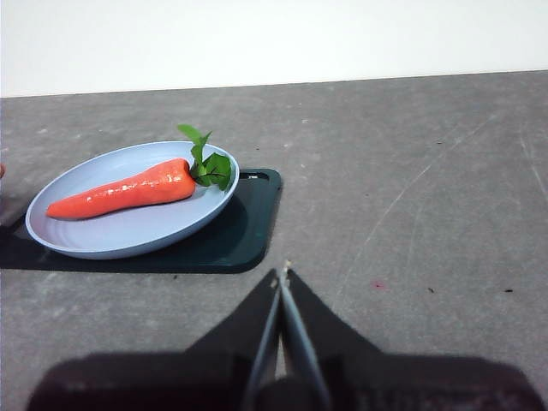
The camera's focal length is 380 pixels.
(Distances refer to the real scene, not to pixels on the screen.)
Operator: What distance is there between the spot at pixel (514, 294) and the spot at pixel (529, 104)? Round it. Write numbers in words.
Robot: Sixteen inches.
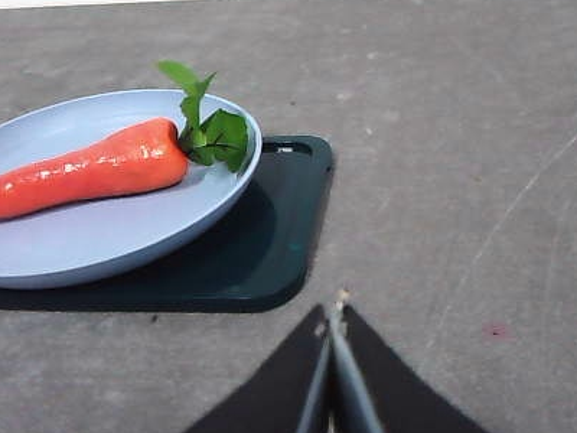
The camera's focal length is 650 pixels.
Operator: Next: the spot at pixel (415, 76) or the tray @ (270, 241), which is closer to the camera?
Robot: The tray @ (270, 241).
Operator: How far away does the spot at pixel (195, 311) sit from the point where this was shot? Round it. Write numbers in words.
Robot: Thirteen inches.
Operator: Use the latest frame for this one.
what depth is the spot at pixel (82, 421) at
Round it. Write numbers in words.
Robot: Eleven inches.
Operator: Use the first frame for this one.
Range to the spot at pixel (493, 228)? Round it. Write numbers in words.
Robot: Thirteen inches.
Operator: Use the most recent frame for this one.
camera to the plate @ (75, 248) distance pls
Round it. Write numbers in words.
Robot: Fourteen inches.
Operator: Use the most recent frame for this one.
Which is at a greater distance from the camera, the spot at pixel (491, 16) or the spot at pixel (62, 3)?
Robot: The spot at pixel (62, 3).
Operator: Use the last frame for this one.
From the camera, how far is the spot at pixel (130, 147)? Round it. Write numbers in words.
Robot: Fifteen inches.
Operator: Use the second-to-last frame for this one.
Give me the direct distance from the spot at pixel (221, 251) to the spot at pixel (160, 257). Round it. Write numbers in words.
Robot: Two inches.
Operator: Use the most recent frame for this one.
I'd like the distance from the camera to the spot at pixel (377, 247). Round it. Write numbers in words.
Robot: Fourteen inches.
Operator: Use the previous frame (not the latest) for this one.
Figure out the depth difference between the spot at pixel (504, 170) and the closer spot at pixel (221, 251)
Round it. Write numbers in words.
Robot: Three inches.
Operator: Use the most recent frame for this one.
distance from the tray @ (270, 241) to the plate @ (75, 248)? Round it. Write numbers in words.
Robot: Four inches.
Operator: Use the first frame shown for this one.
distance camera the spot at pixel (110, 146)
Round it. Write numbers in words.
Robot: Twenty-two inches.
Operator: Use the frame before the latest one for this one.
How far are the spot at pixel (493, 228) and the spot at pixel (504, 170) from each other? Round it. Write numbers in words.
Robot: Four inches.
